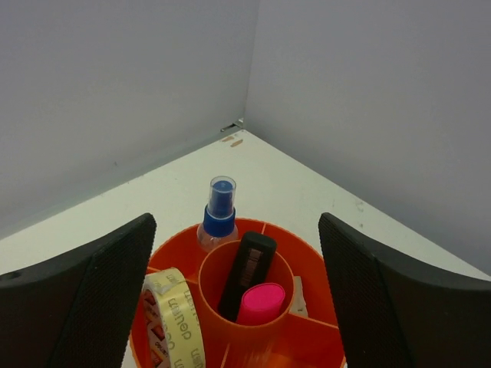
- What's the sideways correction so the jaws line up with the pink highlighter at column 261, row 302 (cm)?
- right 1.4 cm
